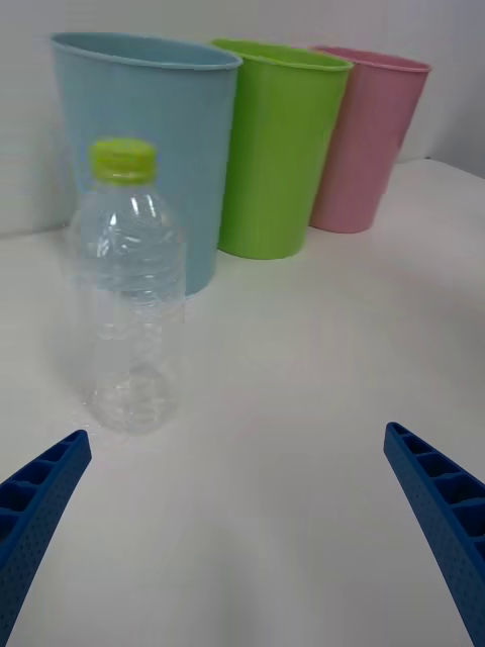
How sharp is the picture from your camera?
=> Slightly soft and blurry.
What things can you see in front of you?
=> I can see a clear plastic bottle with a yellow-green cap and three bins in blue, green and pink on a white surface, with my gripper's blue fingers at the edges.
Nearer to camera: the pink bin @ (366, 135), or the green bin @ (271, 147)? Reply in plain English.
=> The closer one is the green bin.
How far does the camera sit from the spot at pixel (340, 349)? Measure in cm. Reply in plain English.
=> 39.8 centimeters or so.
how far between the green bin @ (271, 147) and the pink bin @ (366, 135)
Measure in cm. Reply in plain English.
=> Around 16.6 centimeters, point to point.
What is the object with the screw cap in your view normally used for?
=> It is normally used for holding drinks such as water.
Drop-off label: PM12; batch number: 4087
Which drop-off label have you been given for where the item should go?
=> The drop-off label is PM12.
